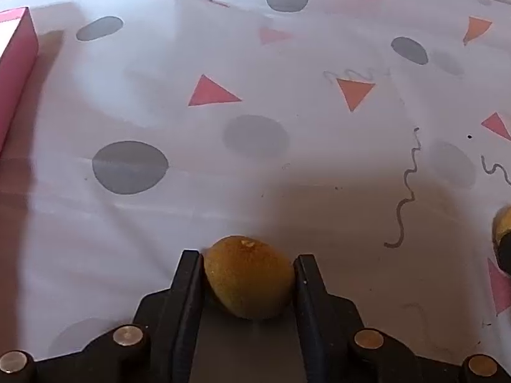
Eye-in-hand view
far object the brownish-green kiwi vs the pink tray	The pink tray.
the tablecloth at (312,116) depth estimate	19 cm.
width (the brownish-green kiwi)	3 cm.
